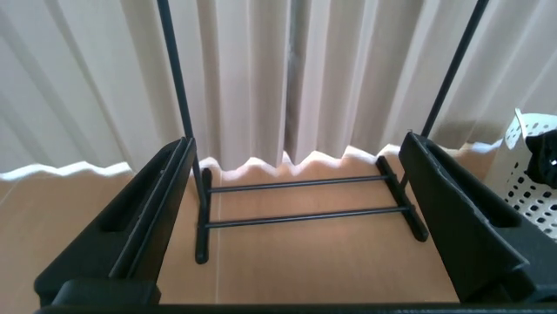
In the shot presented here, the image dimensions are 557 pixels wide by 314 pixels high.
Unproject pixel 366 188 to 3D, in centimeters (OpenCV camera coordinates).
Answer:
(36.7, 13.2, 116.3)

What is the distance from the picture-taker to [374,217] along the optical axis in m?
1.05

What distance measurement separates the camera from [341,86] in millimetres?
1023

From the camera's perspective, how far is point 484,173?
123.1 centimetres

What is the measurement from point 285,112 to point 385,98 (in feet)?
1.29

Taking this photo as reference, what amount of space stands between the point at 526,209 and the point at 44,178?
5.851 feet

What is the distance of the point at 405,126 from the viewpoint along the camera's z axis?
1.24m

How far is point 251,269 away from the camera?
0.89 m

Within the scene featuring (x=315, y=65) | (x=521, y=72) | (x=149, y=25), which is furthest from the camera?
(x=521, y=72)

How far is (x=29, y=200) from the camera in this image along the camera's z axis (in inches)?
43.38

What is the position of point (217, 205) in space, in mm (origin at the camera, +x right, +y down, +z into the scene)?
(-226, 185, 1082)

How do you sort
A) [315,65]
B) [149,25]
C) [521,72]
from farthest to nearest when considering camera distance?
[521,72], [315,65], [149,25]

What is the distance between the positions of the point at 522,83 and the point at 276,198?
1.08 metres

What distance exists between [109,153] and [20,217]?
37.3 centimetres

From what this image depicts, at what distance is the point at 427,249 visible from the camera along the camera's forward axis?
0.96 metres

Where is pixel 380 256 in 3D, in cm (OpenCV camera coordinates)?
(34.3, 33.1, 93.6)

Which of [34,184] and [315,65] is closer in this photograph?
[315,65]

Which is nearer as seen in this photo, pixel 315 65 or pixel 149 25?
pixel 149 25

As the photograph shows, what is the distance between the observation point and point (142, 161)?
3.819 ft

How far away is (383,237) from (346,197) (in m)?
0.20

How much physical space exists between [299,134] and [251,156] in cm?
25.4

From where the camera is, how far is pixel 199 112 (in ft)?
3.43
